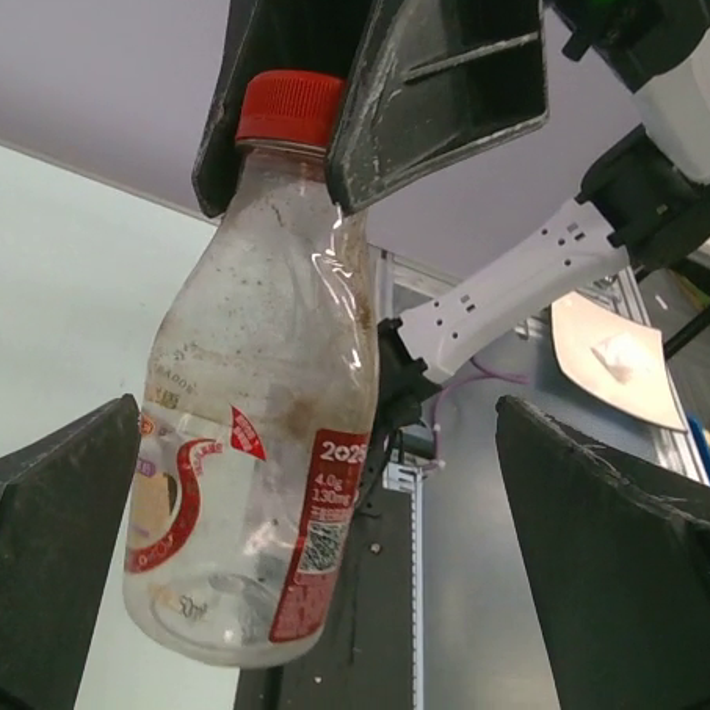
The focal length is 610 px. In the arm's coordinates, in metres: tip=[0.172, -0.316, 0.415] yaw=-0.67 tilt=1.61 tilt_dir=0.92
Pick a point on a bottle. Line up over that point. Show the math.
Bottle: at (262, 373)
Going straight down, the gripper lands at: (313, 412)
Offset right in the image ≈ -0.013 m
Offset up in the image ≈ 0.010 m
Image right, in the arm's axes = (cos(yaw), sin(yaw)) = (cos(-0.67), sin(-0.67)) = (0.784, -0.621)
Image up, in the arm's axes = (-sin(yaw), cos(yaw)) = (0.621, 0.784)
Move = offset right × image right + offset up × image up = -0.013 × (0.784, -0.621) + 0.010 × (0.621, 0.784) = (-0.004, 0.016) m
New position = tip + move = (0.172, -0.316) + (-0.004, 0.016) = (0.168, -0.300) m
Distance to move = √((-0.004)² + 0.016²) = 0.016 m
Lined up before the move (within 0.02 m)? 0.016 < 0.02, so yes
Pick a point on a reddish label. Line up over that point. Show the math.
Reddish label: at (336, 463)
Going straight down, the gripper lands at: (313, 412)
Offset right in the image ≈ 0.009 m
Offset up in the image ≈ -0.007 m
Image right, in the arm's axes = (cos(yaw), sin(yaw)) = (cos(-0.67), sin(-0.67)) = (0.784, -0.621)
Image up, in the arm's axes = (-sin(yaw), cos(yaw)) = (0.621, 0.784)
Move = offset right × image right + offset up × image up = 0.009 × (0.784, -0.621) + (-0.007) × (0.621, 0.784) = (0.003, -0.011) m
New position = tip + move = (0.172, -0.316) + (0.003, -0.011) = (0.175, -0.327) m
Distance to move = √(0.003² + (-0.011)²) = 0.011 m
Lined up before the move (within 0.02 m)? 0.011 < 0.02, so yes
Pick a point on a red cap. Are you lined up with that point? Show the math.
Red cap: at (290, 105)
Going straight down, the gripper lands at: (313, 412)
Offset right in the image ≈ -0.023 m
Offset up in the image ≈ 0.057 m
Image right, in the arm's axes = (cos(yaw), sin(yaw)) = (cos(-0.67), sin(-0.67)) = (0.784, -0.621)
Image up, in the arm's axes = (-sin(yaw), cos(yaw)) = (0.621, 0.784)
Move = offset right × image right + offset up × image up = -0.023 × (0.784, -0.621) + 0.057 × (0.621, 0.784) = (0.017, 0.059) m
New position = tip + move = (0.172, -0.316) + (0.017, 0.059) = (0.189, -0.257) m
Distance to move = √(0.017² + 0.059²) = 0.061 m
Lined up (within 0.02 m)? 0.061 ≥ 0.02, so no
